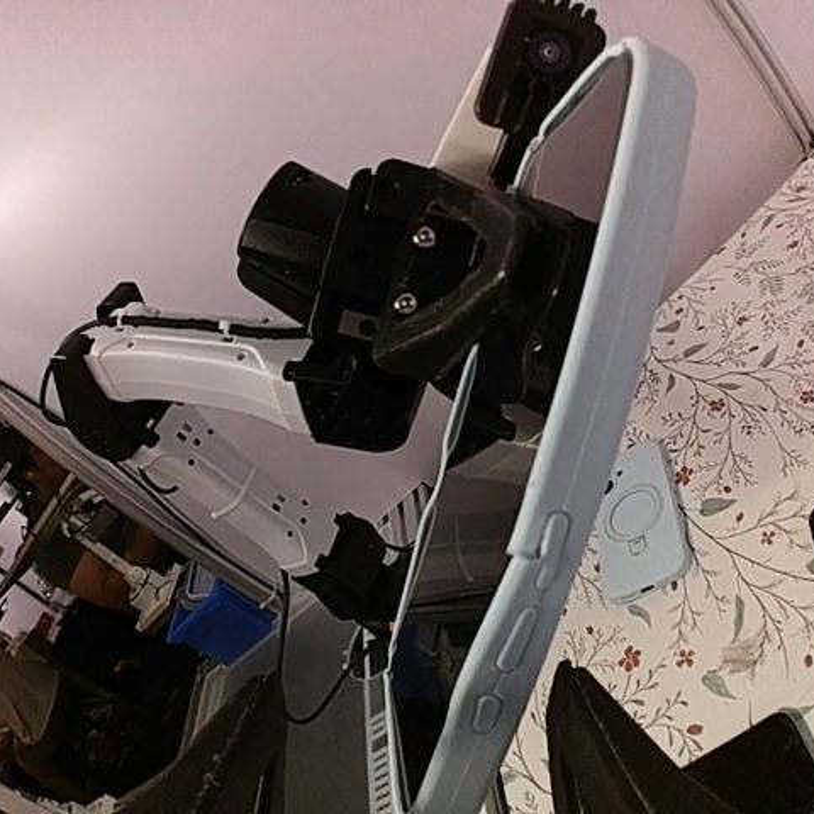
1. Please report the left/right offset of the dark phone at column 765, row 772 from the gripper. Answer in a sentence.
My estimate is 20.3 cm to the right.
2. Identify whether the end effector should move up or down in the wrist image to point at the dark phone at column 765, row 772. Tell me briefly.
Should be down.
